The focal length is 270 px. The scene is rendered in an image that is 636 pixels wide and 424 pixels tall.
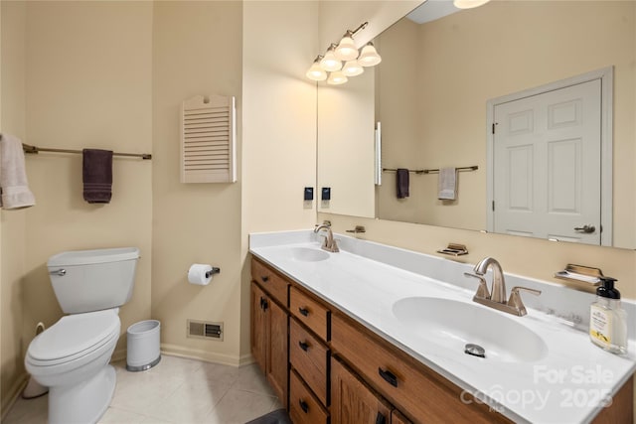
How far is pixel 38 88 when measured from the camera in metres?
1.71

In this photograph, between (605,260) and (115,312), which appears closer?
(605,260)

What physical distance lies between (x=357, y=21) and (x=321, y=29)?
422mm

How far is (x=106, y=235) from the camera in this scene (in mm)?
1883

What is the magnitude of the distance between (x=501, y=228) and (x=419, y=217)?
0.37 metres

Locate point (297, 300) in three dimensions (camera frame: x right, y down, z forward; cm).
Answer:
(-9, 40, 122)

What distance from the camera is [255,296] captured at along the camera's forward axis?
5.71 feet

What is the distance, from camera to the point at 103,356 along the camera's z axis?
1400 mm

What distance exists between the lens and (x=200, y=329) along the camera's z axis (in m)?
1.90

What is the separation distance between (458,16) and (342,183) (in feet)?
3.56

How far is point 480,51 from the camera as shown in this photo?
1.09 m

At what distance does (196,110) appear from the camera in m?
1.81

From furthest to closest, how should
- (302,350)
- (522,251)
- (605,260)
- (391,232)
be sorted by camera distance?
1. (391,232)
2. (302,350)
3. (522,251)
4. (605,260)

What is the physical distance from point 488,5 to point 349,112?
3.04 ft

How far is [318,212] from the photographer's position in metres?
2.12

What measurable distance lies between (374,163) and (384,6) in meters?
0.89

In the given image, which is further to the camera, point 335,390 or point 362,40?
point 362,40

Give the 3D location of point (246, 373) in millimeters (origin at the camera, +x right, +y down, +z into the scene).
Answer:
(-465, 1060, 1776)

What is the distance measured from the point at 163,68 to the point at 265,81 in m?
0.75

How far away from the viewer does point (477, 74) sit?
43.1 inches

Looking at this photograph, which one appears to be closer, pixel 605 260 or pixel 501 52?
pixel 605 260

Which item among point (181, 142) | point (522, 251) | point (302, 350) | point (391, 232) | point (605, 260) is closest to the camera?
point (605, 260)

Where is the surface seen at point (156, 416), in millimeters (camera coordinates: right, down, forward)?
(-844, 1070, 1419)
